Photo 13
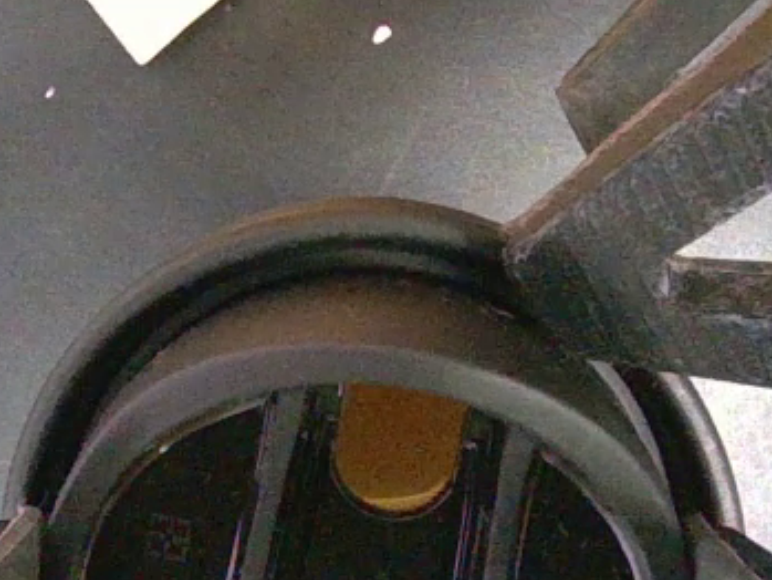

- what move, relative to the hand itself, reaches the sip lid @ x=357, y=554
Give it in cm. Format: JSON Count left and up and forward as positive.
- {"left_cm": 0.1, "up_cm": 0.4, "forward_cm": -0.1}
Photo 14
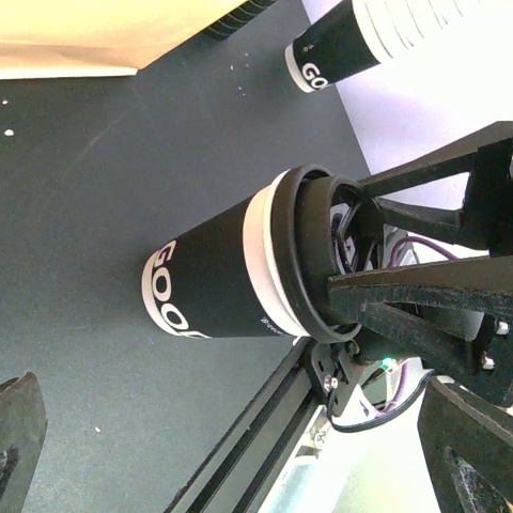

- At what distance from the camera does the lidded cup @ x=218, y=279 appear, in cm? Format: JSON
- {"estimate_cm": 20.7}
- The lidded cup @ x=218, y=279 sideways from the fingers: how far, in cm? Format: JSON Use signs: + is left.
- {"left_cm": 0.8}
